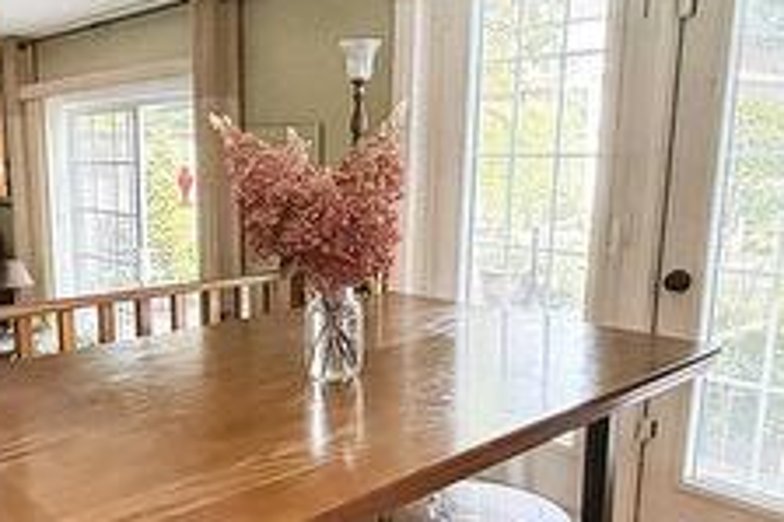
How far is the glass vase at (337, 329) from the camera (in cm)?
157.7
